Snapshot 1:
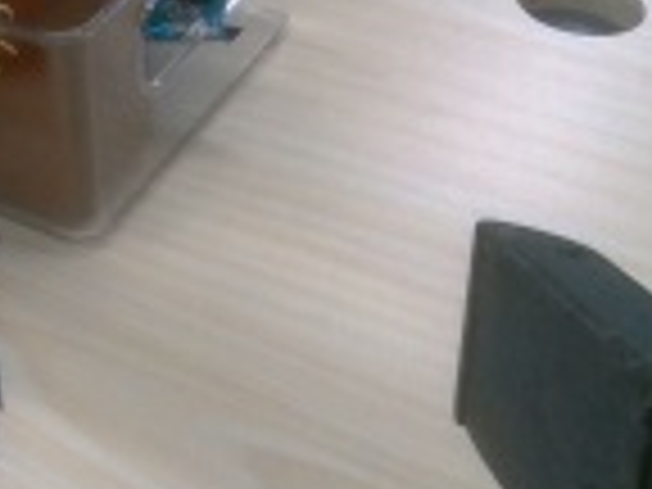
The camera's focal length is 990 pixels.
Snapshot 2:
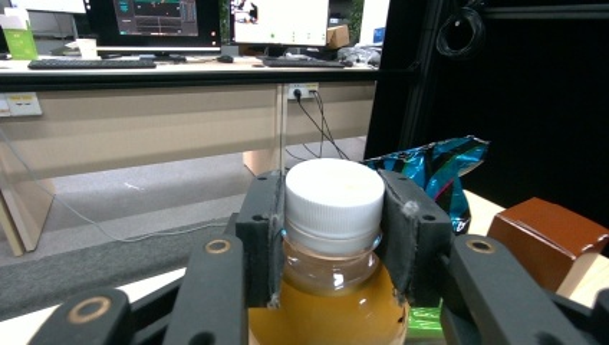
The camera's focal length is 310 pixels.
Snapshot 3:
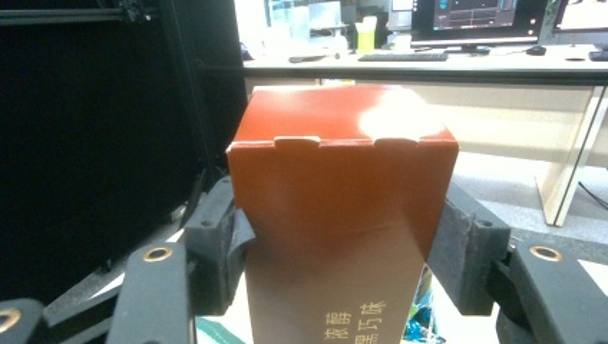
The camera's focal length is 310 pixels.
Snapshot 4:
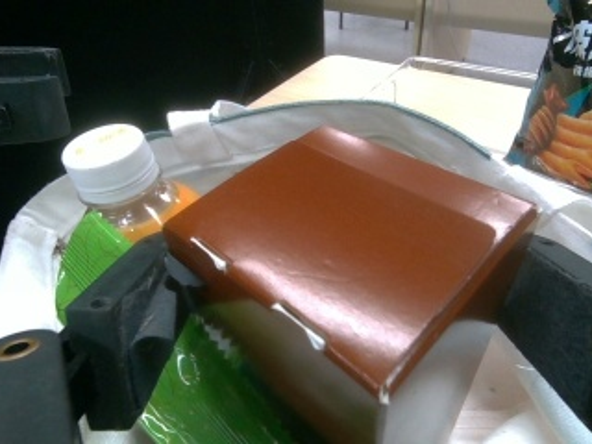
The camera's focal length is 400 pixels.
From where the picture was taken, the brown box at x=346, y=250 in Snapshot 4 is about 0.068 meters away.
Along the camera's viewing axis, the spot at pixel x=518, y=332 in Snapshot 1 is 0.095 meters out.
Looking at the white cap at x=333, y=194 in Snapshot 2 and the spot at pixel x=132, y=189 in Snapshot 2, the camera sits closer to the white cap at x=333, y=194 in Snapshot 2.
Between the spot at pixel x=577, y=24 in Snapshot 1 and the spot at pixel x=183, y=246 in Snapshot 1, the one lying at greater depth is the spot at pixel x=577, y=24 in Snapshot 1.
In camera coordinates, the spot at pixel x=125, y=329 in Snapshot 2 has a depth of 0.054 meters.
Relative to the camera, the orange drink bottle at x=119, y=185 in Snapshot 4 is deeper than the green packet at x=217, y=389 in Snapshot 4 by 0.034 meters.
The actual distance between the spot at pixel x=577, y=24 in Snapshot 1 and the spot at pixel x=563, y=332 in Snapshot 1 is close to 0.362 meters.
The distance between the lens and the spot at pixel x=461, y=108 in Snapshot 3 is 1.431 meters.
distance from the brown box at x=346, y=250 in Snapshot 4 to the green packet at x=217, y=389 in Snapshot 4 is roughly 0.068 meters
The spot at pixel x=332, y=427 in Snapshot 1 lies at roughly 0.263 meters from the camera.
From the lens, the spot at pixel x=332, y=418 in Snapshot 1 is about 0.264 meters away.
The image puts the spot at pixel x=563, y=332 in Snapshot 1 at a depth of 0.088 meters.
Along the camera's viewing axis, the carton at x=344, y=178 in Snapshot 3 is 0.075 meters out.
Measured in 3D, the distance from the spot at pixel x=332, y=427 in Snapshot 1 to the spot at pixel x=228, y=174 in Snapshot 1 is 0.104 meters.
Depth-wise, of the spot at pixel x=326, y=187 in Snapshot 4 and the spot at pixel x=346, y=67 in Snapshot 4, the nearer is the spot at pixel x=326, y=187 in Snapshot 4.
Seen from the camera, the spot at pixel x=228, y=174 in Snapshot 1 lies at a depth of 0.330 meters.
